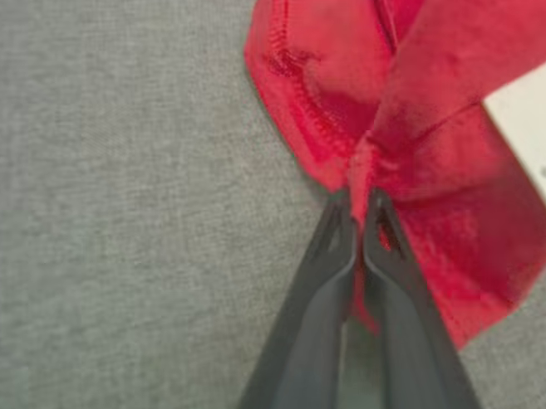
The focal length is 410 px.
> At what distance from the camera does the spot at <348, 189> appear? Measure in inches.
Somewhere near 3.8 inches.
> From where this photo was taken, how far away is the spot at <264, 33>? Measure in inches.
Estimated at 4.9 inches.
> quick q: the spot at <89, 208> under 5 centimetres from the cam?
No.
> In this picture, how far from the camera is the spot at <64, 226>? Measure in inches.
Approximately 4.3 inches.
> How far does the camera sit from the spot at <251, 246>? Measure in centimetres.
It's roughly 10.9 centimetres from the lens.
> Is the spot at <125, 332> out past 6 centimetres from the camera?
Yes.
